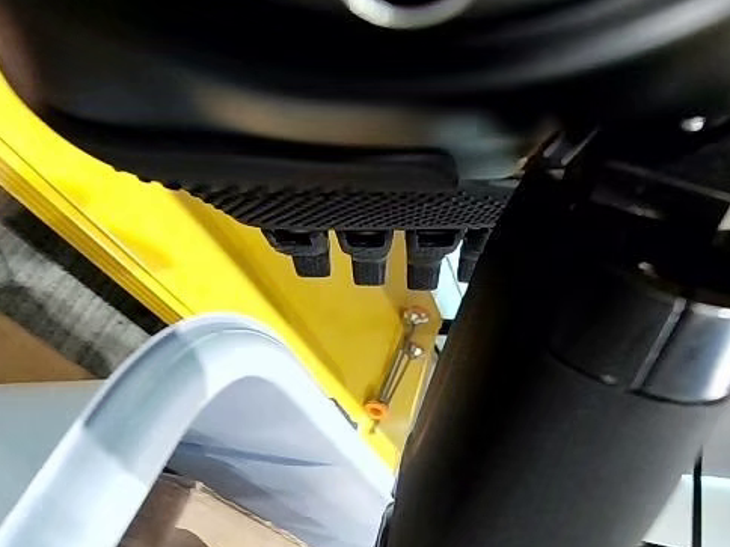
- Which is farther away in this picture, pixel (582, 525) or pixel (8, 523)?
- pixel (8, 523)
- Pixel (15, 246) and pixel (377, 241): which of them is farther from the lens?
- pixel (15, 246)
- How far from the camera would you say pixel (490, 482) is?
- 60 millimeters
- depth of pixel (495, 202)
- 87 millimeters
